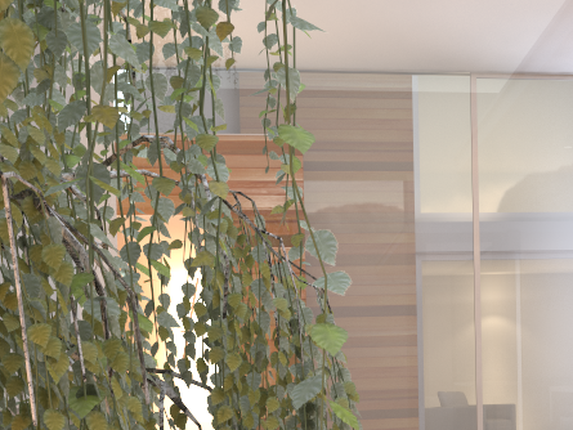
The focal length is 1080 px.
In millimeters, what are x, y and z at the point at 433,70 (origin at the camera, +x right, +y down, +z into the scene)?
(447, -453, 3488)

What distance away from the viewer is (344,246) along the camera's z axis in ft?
11.2

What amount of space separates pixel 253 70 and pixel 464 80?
0.65 m

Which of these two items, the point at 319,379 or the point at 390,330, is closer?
the point at 319,379

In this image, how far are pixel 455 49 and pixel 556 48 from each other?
1.08ft

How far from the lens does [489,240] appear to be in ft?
11.2

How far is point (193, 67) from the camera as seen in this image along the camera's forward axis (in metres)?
1.17

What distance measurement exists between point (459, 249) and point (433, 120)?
0.41 meters

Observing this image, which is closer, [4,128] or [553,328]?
[4,128]

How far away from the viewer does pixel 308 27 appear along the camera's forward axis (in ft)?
2.96

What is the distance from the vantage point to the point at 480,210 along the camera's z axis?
11.2ft

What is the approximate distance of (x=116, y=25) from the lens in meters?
1.66

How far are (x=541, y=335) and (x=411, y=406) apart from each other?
0.47 m

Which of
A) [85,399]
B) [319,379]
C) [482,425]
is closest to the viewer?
[319,379]

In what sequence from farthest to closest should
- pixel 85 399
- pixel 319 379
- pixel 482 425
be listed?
1. pixel 482 425
2. pixel 85 399
3. pixel 319 379

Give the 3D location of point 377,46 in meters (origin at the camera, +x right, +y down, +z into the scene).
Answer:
(0.27, -0.52, 3.50)

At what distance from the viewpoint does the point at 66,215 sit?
1.31 metres

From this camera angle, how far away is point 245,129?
3.46 m

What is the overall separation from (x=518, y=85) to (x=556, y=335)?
31.7 inches

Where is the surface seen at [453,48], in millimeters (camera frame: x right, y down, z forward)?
(511, -523, 3496)

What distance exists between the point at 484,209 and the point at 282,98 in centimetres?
71

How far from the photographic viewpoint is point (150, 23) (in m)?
1.26
